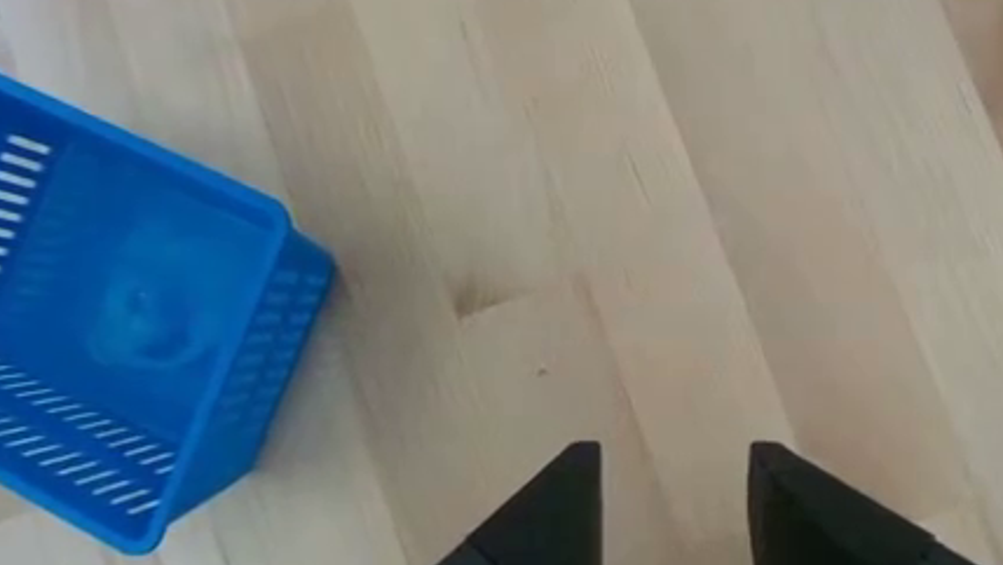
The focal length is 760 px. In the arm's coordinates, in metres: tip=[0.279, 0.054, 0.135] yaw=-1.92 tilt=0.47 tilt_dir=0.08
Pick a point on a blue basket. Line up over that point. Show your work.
Blue basket: pixel (97, 287)
Going straight down, the gripper lands at: (737, 436)
Offset right in the picture ≈ -0.245 m
Offset up in the picture ≈ 0.054 m
Picture right, in the arm's axes = (cos(yaw), sin(yaw)) = (cos(-1.92), sin(-1.92)) = (-0.342, -0.940)
Picture up, in the arm's axes = (-sin(yaw), cos(yaw)) = (0.940, -0.342)
Move = offset right × picture right + offset up × picture up = -0.245 × (-0.342, -0.940) + 0.054 × (0.940, -0.342) = (0.135, 0.212) m
New position = tip + move = (0.279, 0.054) + (0.135, 0.212) = (0.414, 0.266) m
Distance to move = √(0.135² + 0.212²) = 0.251 m
Lined up before moving (within 0.02 m)? 0.251 ≥ 0.02, so no
